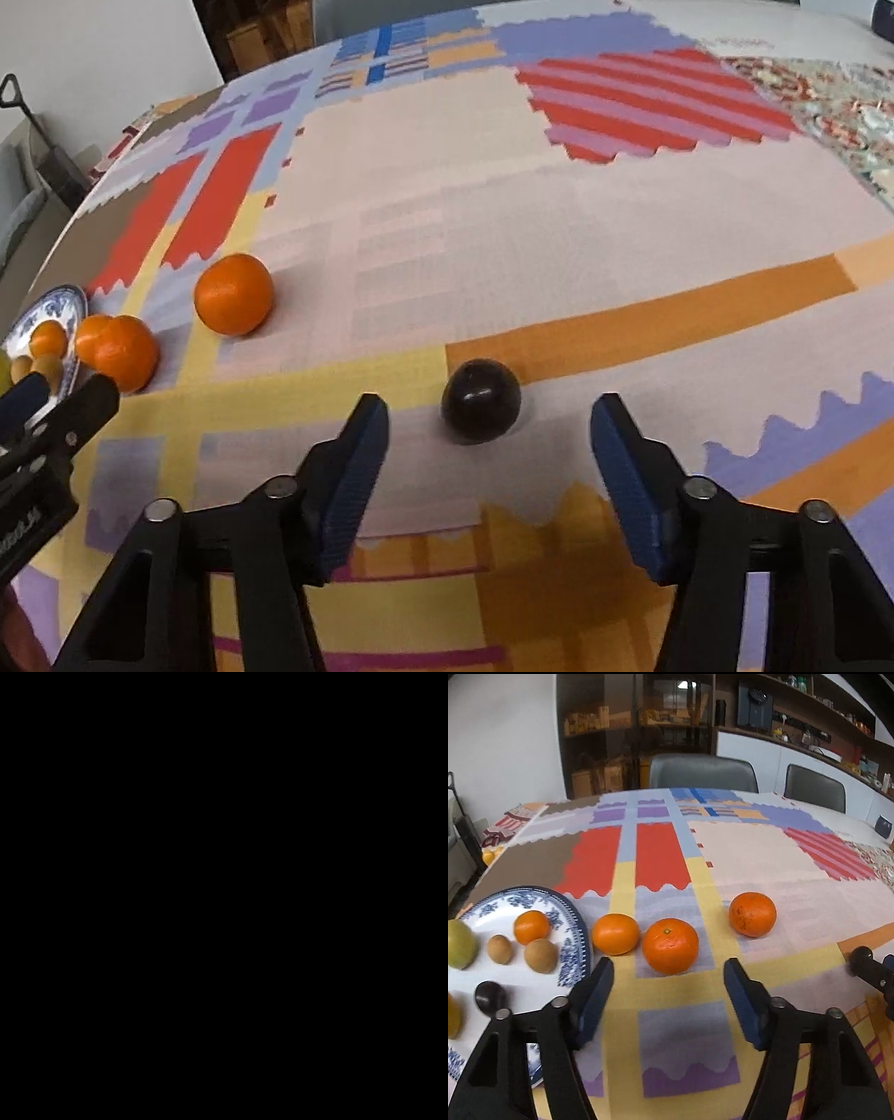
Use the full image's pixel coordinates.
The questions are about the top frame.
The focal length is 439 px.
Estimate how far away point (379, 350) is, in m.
0.171
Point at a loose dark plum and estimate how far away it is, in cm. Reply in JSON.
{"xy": [480, 400], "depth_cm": 12.9}
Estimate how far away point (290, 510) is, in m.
0.068
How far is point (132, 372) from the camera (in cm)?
15.8
